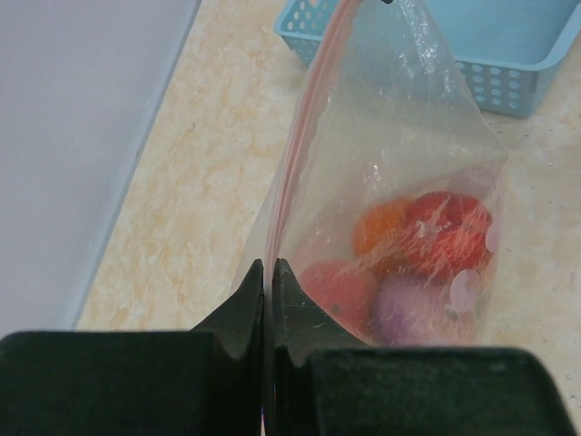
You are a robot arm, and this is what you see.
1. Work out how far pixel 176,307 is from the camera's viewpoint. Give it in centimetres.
48.5 cm
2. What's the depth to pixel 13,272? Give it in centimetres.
50.3 cm
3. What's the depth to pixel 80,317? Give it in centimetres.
55.7 cm
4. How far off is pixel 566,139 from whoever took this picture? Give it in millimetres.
362 mm
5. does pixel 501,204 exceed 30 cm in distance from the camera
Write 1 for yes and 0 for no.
1
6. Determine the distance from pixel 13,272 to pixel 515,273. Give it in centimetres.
58.6 cm
